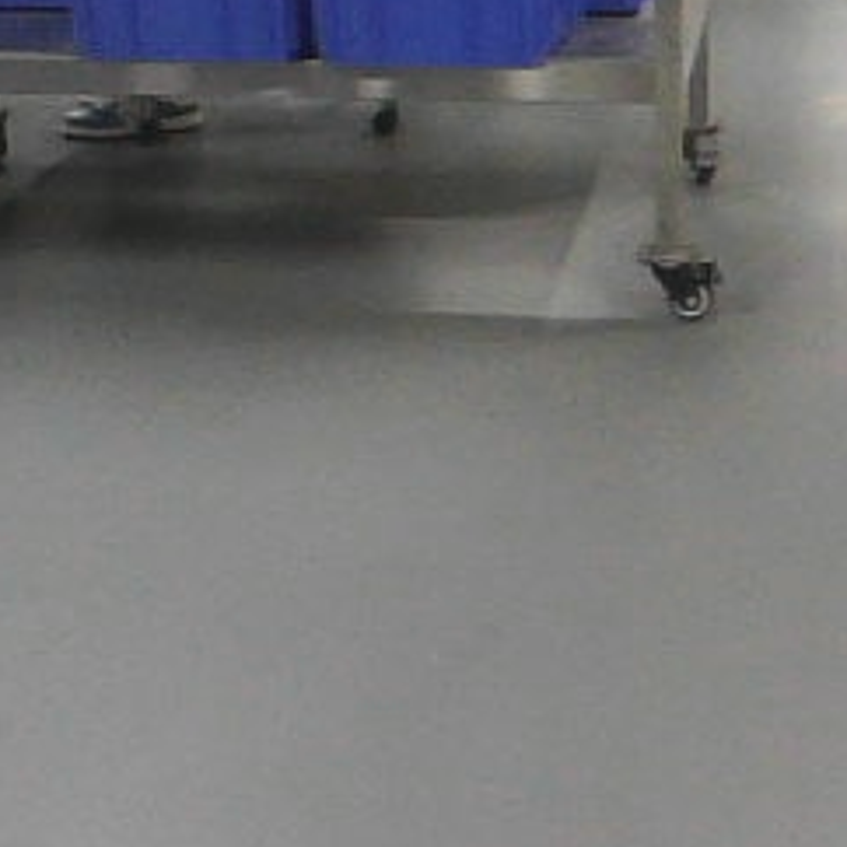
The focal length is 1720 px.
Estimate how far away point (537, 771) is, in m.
1.607
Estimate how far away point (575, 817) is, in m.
1.535
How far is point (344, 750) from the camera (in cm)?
164.5
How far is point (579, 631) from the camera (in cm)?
184.2
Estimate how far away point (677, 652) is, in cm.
177.6
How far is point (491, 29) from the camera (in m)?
2.446
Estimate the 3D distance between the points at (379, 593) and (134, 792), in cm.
40.6
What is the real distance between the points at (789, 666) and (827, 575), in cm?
19.6
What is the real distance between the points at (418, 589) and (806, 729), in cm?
48.2
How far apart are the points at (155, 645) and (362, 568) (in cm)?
25.5
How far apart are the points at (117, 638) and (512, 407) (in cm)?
73.8
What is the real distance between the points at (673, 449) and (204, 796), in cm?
86.8
